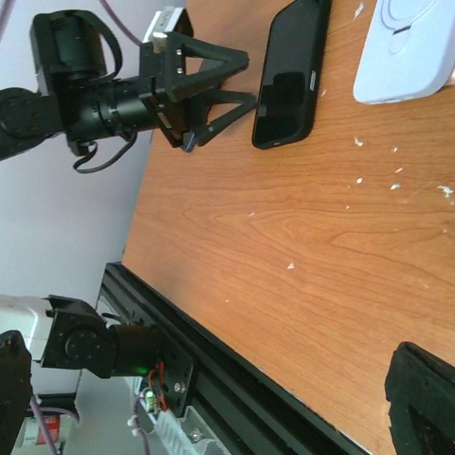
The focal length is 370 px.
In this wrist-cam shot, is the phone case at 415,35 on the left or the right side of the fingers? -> right
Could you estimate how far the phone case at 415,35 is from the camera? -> 24 cm
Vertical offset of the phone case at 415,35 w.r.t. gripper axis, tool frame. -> 7 cm up
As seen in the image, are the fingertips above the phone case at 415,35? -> no
